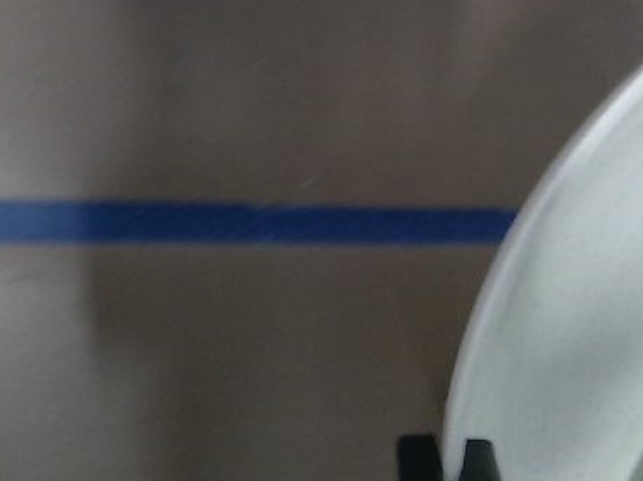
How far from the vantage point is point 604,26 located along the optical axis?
0.216 m

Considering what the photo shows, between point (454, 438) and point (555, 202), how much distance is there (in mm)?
50

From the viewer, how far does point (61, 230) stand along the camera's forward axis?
7.46 inches

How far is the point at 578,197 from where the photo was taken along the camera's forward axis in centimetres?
15.8

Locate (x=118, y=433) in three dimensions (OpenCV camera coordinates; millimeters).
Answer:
(-50, 47, 202)

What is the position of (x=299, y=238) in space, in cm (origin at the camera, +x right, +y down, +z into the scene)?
(-0.6, 0.0, 20.5)

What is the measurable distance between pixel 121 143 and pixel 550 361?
0.354 ft

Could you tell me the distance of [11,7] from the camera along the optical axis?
7.00 inches

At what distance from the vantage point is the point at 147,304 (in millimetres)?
198

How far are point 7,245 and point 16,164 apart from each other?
0.018m

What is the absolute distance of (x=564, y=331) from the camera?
0.168 m

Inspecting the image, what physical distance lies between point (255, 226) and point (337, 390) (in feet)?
0.161

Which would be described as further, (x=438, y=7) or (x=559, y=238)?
(x=438, y=7)

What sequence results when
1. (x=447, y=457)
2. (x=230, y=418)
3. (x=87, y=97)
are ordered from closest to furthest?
(x=447, y=457) → (x=87, y=97) → (x=230, y=418)

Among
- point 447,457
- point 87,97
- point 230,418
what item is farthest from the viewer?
point 230,418

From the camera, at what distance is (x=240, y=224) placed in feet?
0.657

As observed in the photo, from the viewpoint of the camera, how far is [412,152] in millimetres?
209

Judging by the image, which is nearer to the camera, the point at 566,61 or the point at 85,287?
the point at 85,287

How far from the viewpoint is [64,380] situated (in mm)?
196

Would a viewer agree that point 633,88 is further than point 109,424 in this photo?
No

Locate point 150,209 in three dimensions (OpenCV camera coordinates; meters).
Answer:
(-0.040, -0.007, 0.194)

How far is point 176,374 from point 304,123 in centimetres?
7.0
